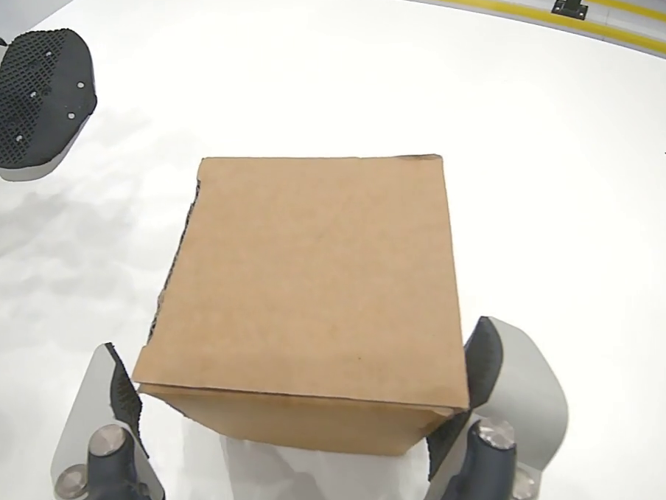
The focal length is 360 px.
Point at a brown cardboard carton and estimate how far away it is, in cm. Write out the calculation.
Pixel: (312, 271)
Opposite edges: (157, 308), (459, 304)
Span in pixels = √((459 - 157)² + (308 - 304)²) = 302 px
Physical span ≈ 8.1 cm
Depth = focal length × physical span / span in pixels = 360 × 8.1 / 302 = 9.7 cm
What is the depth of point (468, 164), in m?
0.23
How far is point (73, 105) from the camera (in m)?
0.14
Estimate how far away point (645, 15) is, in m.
1.24
